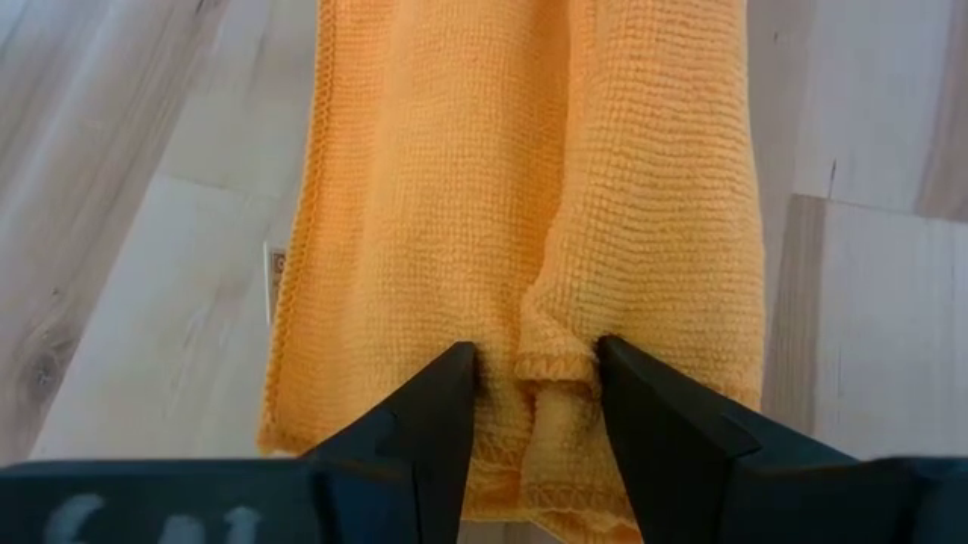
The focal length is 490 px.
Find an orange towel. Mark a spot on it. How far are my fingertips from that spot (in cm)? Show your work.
Where the fingertips would meet: pixel (533, 362), depth ≈ 11.0 cm
Orange towel: pixel (530, 213), depth ≈ 11.1 cm
Ahead = object depth − fingertip depth = 11.1 − 11.0 = 0.1 cm
Right of the fingertips ≈ -0.1 cm
Down from the fingertips ≈ -3.3 cm
Total distance = √(ahead² + right² + down²) = √(0.1² + (-0.1)² + (-3.3)²) = 3.3 cm
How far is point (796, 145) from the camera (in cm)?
11.3
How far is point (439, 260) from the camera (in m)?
0.109
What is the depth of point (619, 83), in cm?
10.3
